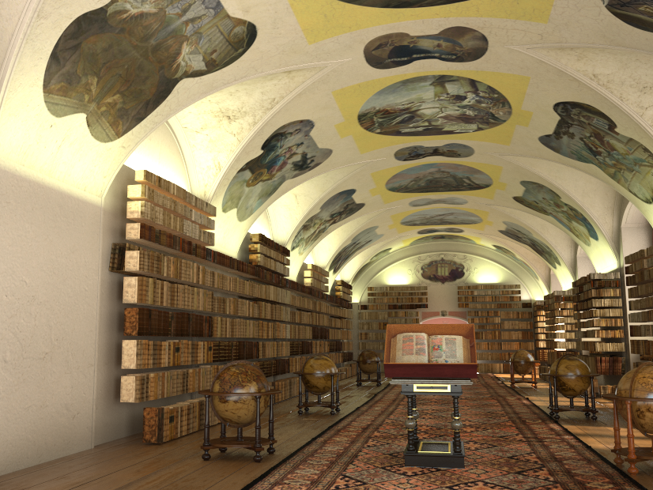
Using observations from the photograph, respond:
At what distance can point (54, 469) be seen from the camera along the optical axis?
31.1ft

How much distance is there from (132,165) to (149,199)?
3.89 feet

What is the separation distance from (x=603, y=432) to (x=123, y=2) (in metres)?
11.3

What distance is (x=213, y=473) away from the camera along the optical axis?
9296 mm

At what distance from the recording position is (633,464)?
9.29 meters

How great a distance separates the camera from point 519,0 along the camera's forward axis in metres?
11.7

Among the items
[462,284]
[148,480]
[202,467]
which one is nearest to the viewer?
[148,480]

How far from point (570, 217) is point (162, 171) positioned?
15125 millimetres

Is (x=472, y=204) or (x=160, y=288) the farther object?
(x=472, y=204)

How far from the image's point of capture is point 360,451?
433 inches

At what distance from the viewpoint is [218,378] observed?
34.5 ft

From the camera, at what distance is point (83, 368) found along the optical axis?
36.7 feet

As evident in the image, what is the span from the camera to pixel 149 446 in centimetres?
1169

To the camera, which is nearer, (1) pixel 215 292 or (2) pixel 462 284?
(1) pixel 215 292

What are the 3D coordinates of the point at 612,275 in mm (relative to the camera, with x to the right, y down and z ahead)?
(8836, 939, 22025)

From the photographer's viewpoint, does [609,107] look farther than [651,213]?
No

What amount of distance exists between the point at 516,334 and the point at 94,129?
31.8m

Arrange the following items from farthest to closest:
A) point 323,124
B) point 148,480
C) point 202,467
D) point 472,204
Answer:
point 472,204 → point 323,124 → point 202,467 → point 148,480

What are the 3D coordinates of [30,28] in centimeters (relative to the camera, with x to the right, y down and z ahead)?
(-369, -270, 859)

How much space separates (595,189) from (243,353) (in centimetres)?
1193

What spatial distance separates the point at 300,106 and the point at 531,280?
27385 mm

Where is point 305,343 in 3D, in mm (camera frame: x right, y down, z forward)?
(-783, 3645, 26000)

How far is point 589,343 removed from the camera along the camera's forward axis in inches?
901
